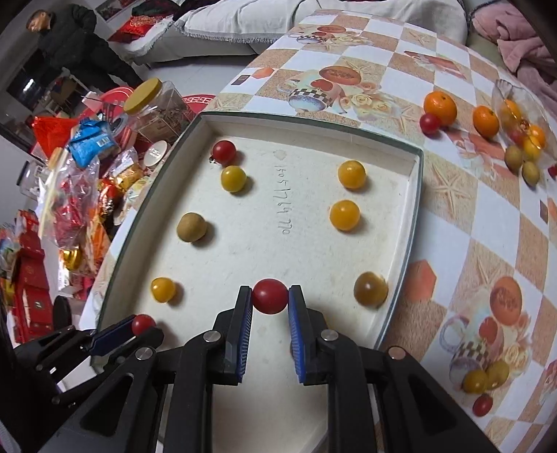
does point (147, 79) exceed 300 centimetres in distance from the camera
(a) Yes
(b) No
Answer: b
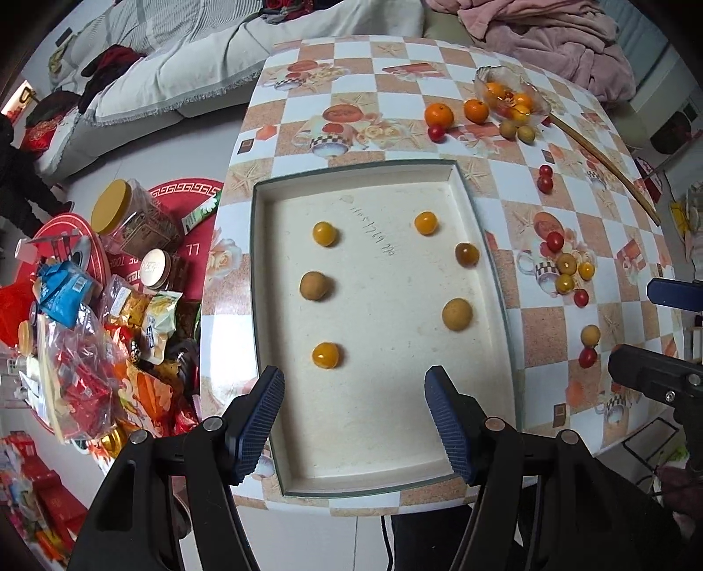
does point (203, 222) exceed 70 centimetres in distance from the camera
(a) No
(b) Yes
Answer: a
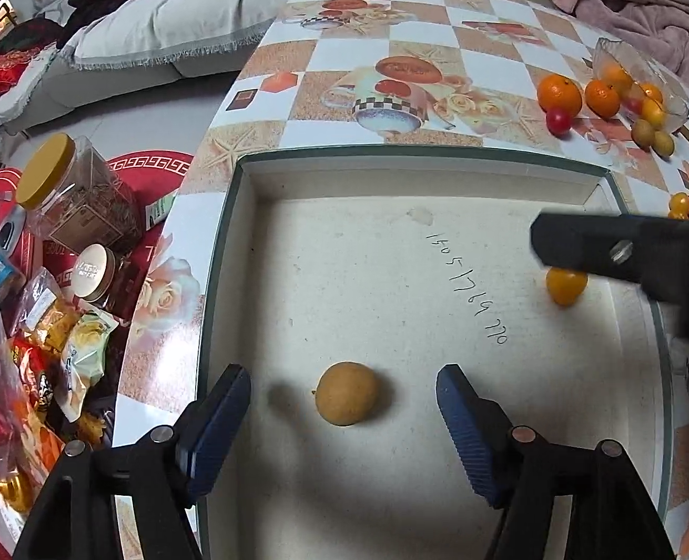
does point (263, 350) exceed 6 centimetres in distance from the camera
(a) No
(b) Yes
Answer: b
